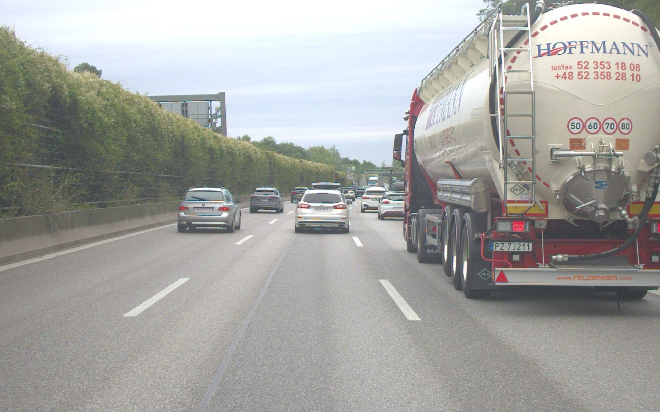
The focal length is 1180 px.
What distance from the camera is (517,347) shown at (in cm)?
1119

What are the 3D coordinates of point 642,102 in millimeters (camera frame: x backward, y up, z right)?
(-12737, 1069, 3407)

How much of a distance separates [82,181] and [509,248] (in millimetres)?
18210

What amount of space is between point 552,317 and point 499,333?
169cm

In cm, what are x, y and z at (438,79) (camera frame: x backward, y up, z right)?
(-2310, 239, 217)

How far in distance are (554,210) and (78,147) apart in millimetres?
21702

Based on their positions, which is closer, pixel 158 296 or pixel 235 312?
pixel 235 312

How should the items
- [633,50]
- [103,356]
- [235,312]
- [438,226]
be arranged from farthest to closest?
[438,226] > [235,312] > [633,50] > [103,356]

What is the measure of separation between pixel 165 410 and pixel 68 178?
24.5m

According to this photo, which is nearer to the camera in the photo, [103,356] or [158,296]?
[103,356]

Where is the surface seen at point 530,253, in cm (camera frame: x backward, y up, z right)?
(-1335, -58, 230)

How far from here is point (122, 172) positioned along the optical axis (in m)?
38.2

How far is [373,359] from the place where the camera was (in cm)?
1039

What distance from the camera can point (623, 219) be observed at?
1292 cm

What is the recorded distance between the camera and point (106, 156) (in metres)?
35.4

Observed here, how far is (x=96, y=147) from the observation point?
34808 mm

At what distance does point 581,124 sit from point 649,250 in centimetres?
179

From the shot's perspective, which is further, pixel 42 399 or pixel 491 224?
pixel 491 224

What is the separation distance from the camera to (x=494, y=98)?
1432cm

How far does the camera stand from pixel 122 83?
38.9 metres

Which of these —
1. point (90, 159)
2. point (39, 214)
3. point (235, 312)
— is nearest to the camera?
point (235, 312)

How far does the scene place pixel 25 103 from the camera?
2520cm

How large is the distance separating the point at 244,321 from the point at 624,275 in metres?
4.28
